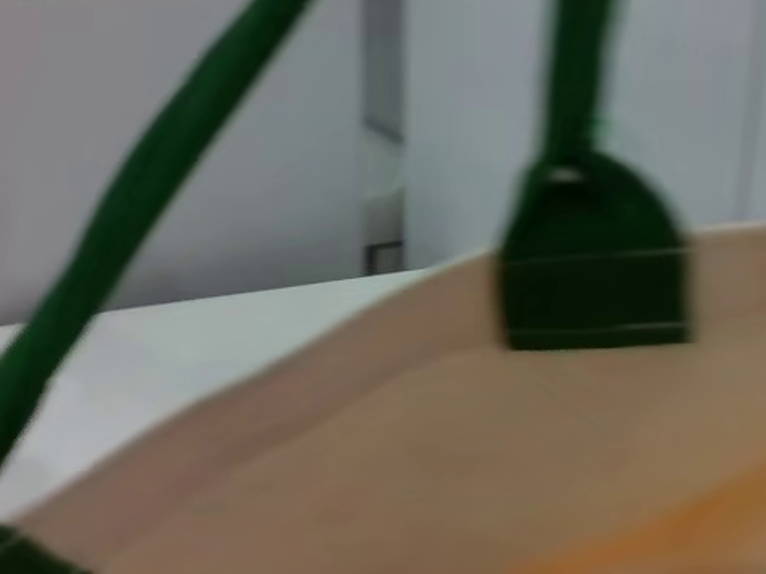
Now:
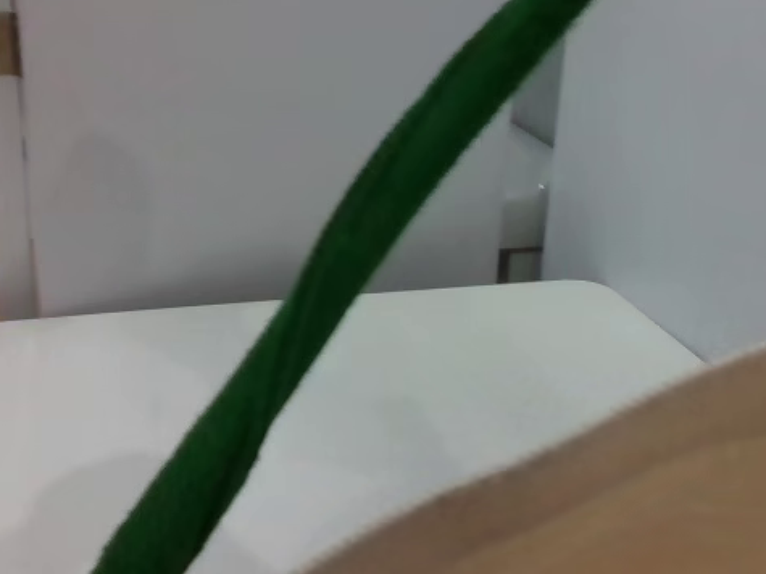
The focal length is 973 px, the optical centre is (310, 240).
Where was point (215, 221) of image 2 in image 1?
[80, 234]
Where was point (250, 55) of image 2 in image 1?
[103, 70]
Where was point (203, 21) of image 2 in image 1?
[54, 39]
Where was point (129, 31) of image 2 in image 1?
out of view
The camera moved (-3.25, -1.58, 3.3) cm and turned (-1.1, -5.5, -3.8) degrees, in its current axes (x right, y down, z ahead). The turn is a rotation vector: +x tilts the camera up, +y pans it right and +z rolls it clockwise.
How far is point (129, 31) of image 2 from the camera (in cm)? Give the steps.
Same point in image 1: out of view, so can't triangulate
Depth by eye ≈ 72.0 cm
